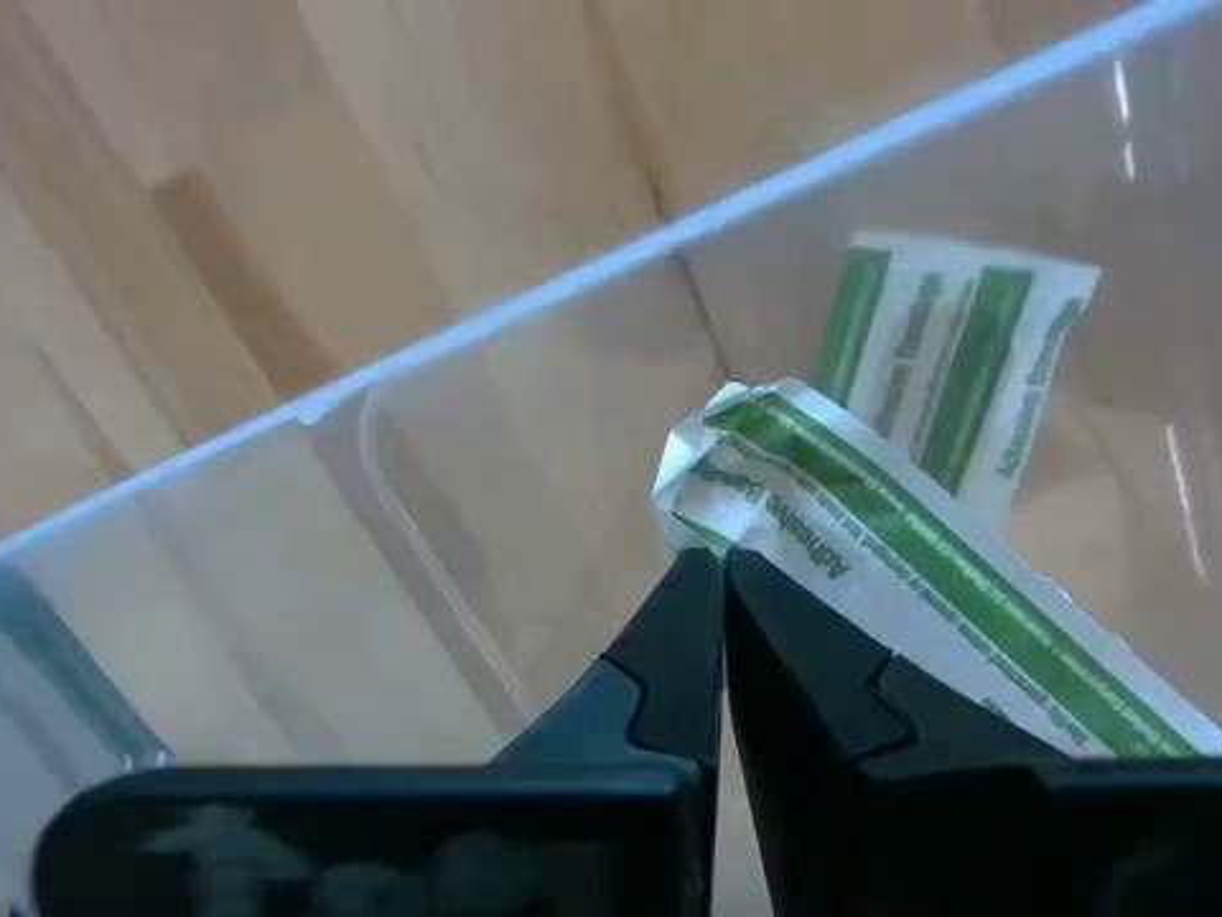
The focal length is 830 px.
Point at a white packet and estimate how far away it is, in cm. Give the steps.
Location: (785, 485)
Opposite edges: (675, 430), (1192, 705)
Span in the image = √((1192 - 675)² + (705 - 430)²) = 586 px
Real span ≈ 7.3 cm
Distance from the camera = focal length × real span / span in the image = 830 × 7.3 / 586 = 10.3 cm
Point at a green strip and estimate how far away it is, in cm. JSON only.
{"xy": [762, 421], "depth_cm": 11.0}
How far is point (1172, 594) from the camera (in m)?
0.136
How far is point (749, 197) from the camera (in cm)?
12.2
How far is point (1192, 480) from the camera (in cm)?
12.7
